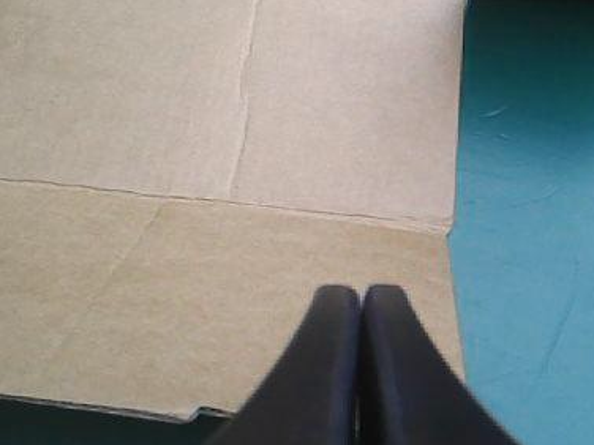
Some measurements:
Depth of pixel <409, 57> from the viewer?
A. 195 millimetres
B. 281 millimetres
B
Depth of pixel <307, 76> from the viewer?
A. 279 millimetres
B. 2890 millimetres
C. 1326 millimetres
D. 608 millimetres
A
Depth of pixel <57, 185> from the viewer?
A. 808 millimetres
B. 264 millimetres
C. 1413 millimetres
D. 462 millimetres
B
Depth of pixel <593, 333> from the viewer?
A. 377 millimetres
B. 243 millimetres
B
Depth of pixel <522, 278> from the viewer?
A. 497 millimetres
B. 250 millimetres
B
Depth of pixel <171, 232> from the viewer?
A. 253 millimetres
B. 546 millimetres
A
